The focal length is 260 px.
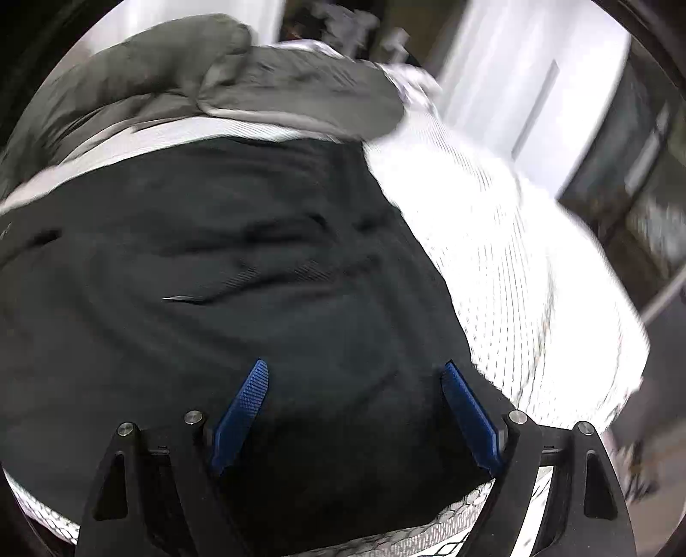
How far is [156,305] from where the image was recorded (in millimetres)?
131

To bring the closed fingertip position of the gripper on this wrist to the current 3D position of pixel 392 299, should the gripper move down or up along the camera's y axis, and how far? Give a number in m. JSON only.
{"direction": "up", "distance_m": 0.034}

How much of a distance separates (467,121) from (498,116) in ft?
0.880

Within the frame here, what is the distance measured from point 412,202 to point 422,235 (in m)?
0.067

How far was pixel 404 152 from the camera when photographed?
0.410m

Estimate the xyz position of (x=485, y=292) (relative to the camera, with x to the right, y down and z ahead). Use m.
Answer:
(0.127, -0.003, 0.231)

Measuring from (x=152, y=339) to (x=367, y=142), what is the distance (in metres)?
0.425

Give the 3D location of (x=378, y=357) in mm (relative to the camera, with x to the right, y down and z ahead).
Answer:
(14, 32, 136)

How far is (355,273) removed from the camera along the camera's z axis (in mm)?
171

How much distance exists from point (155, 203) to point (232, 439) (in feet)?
0.756

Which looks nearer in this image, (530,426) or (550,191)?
(530,426)

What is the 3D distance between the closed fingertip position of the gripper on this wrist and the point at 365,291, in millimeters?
52

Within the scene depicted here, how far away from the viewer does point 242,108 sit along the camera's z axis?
0.423m

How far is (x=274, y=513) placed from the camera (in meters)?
0.082

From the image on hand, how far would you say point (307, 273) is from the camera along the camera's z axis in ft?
0.539

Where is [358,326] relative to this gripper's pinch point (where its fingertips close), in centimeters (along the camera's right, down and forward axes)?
(0.2, -1.9, 1.7)

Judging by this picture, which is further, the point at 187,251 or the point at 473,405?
the point at 187,251

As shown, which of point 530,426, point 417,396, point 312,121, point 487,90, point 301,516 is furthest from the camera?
point 487,90

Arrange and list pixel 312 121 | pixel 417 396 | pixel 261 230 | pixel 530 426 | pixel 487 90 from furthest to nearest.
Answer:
pixel 487 90
pixel 312 121
pixel 261 230
pixel 417 396
pixel 530 426

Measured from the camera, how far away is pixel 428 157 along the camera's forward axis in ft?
1.379

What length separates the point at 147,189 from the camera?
0.663 feet

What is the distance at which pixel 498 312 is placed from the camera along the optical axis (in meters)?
0.219

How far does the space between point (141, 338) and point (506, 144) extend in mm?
2346

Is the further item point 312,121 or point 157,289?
point 312,121

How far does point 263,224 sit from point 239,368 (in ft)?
0.359

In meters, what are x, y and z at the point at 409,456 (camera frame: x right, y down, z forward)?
(0.027, 0.075, 0.105)

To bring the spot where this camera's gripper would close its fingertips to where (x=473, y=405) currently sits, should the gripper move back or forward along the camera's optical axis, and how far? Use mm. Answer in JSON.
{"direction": "back", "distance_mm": 50}
